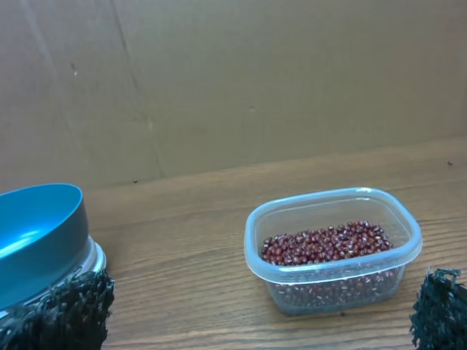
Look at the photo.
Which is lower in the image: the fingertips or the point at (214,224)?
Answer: the fingertips
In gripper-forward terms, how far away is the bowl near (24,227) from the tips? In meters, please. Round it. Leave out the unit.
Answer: 0.26
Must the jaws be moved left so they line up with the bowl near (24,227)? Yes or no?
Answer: yes
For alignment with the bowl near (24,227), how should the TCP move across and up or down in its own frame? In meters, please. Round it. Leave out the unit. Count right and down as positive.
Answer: -0.31, 0.16
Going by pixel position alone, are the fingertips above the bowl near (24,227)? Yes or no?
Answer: no
